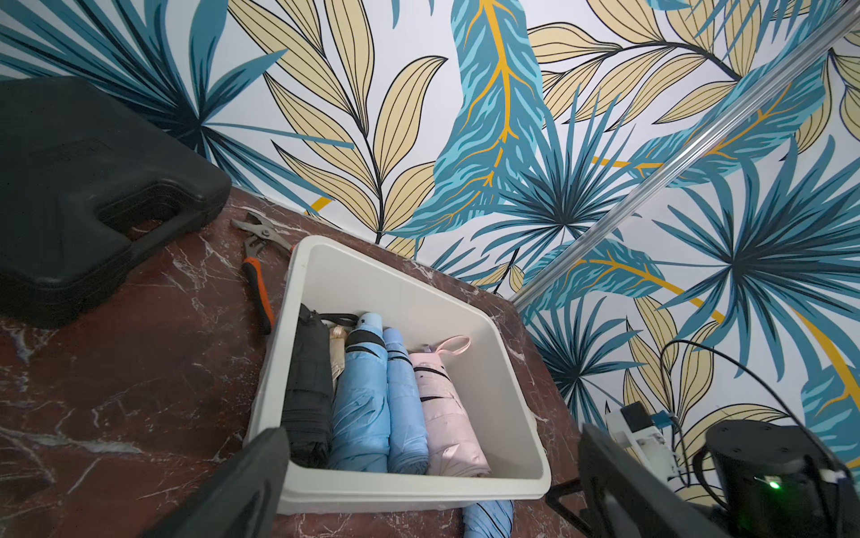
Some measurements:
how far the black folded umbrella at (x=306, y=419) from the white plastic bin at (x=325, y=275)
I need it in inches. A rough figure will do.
6 in

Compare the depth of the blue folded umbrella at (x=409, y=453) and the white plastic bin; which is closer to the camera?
the blue folded umbrella

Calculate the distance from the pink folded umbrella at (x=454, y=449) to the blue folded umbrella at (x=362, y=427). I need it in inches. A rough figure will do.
4 in

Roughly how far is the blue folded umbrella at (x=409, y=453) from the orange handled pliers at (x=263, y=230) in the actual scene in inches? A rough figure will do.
14 in

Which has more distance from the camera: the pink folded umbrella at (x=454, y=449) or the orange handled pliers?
the orange handled pliers

